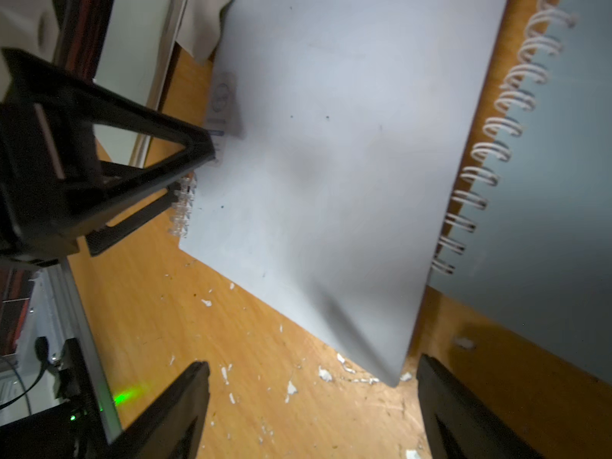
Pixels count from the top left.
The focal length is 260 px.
Q1. How far is the spot at pixel (355, 311) to the spot at pixel (183, 249) (centimeters)?
A1. about 14.7 cm

Q2. What distance separates the spot at pixel (428, 373) from the spot at pixel (274, 270) (centimeters)?
A2. about 9.0 cm

Q3. Of the two, the spot at pixel (75, 231) and the spot at pixel (226, 305), which is closest to the camera?
A3. the spot at pixel (75, 231)

